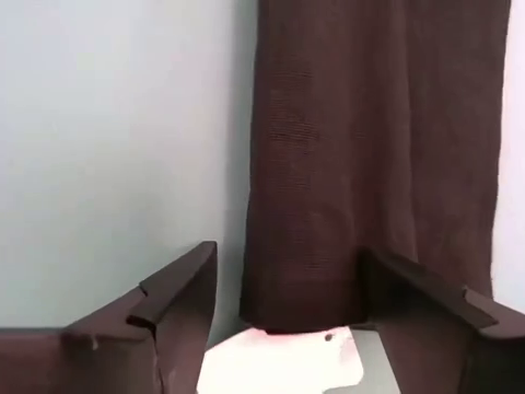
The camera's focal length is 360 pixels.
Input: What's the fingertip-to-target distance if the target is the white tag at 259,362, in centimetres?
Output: Roughly 3.3 cm.
